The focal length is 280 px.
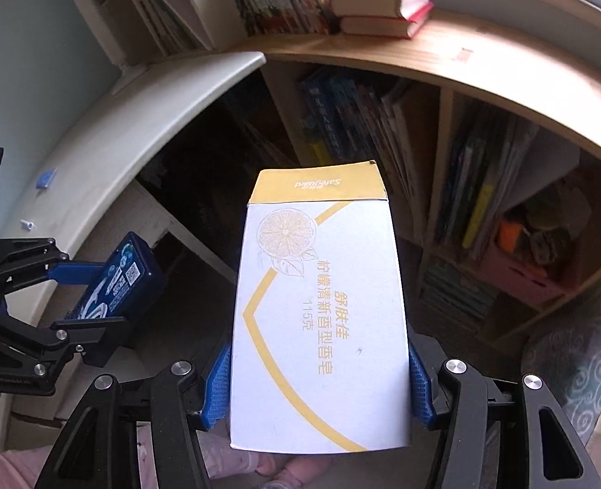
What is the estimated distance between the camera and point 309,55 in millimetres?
312

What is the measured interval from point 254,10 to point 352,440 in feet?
1.888

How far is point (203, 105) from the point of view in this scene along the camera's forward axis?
303 millimetres

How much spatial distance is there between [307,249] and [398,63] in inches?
10.55

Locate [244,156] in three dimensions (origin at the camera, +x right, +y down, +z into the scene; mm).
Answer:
(-171, -267, 811)

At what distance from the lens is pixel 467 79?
8.34 inches

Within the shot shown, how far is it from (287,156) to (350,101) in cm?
27.1

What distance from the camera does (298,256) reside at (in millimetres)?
113

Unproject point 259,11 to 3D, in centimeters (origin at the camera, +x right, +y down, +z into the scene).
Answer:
(-8.0, -41.1, 36.1)

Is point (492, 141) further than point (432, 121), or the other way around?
point (432, 121)

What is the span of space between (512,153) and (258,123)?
57.1cm

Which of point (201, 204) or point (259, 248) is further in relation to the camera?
point (201, 204)

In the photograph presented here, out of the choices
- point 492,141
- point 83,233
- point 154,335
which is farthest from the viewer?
point 154,335

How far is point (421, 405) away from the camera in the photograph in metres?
0.070

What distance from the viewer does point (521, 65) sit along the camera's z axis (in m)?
0.210

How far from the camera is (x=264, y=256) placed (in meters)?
0.115

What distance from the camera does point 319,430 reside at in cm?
7.7

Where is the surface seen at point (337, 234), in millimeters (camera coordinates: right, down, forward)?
(15, -4, 116)

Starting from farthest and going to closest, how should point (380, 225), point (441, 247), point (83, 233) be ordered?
point (441, 247) > point (83, 233) > point (380, 225)

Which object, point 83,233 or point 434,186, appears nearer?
point 83,233

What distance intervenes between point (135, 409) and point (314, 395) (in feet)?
0.195

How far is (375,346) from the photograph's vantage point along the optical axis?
0.089m

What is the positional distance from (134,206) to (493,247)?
0.600 metres
